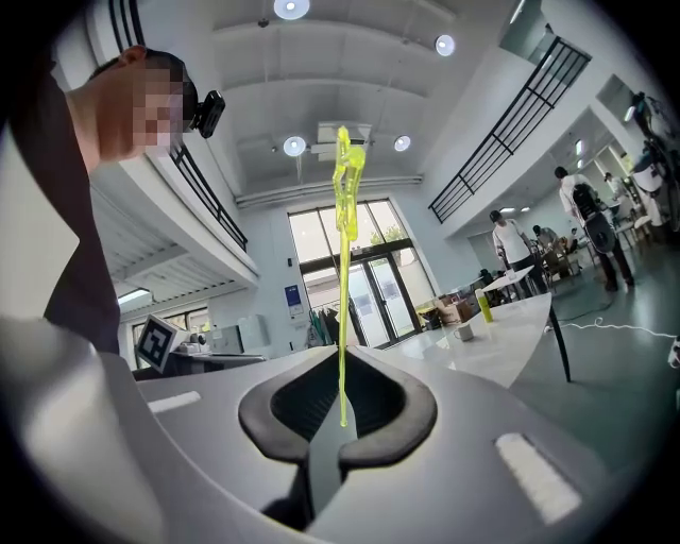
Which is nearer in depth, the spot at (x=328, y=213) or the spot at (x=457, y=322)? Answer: the spot at (x=457, y=322)
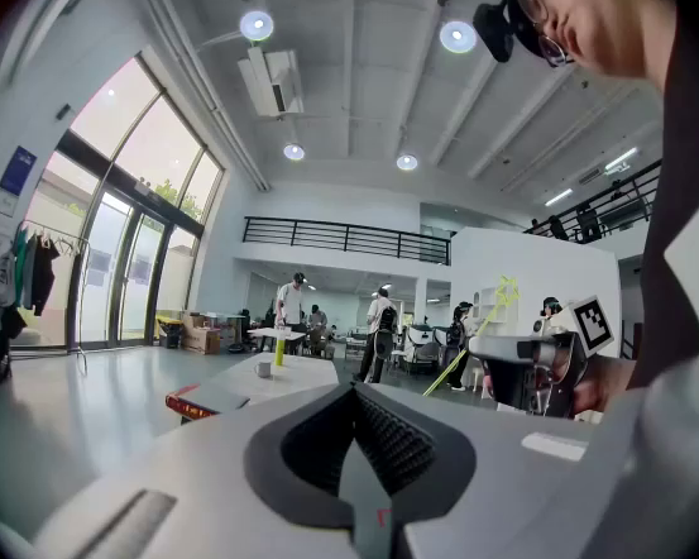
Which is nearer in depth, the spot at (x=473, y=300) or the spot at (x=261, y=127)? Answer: the spot at (x=473, y=300)
